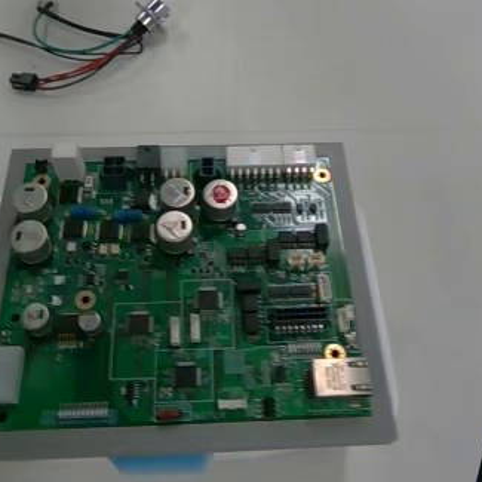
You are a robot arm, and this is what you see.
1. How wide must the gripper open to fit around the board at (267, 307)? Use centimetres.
About 16.9 centimetres.
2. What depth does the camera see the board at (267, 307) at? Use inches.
About 11.1 inches.
